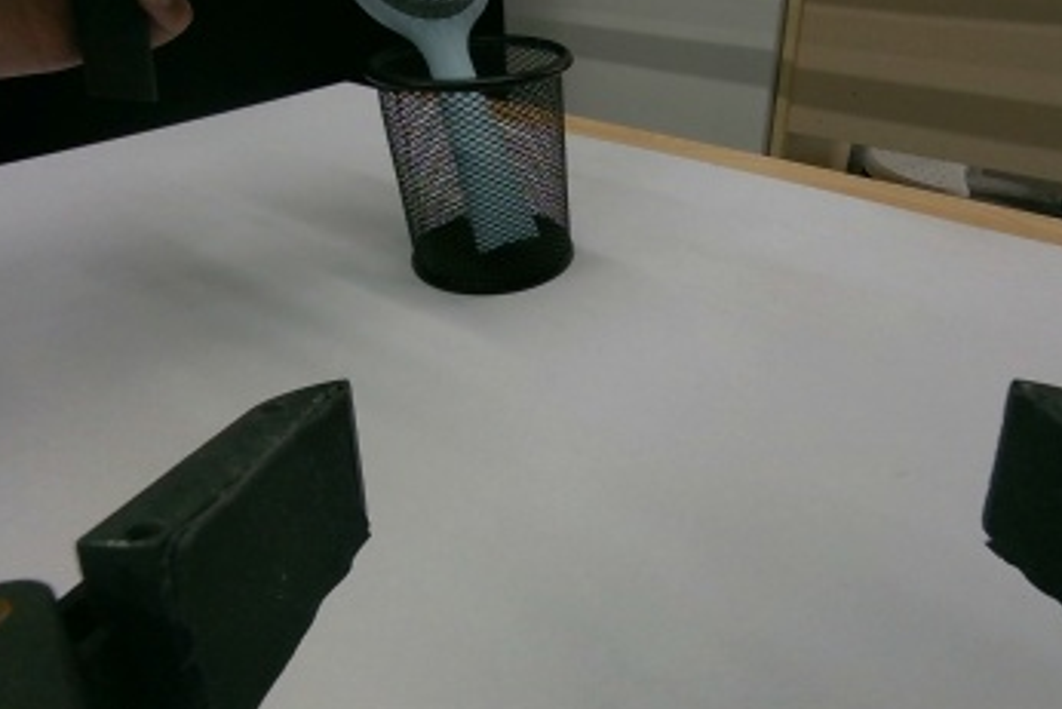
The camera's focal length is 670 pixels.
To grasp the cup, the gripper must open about 3.0 in.
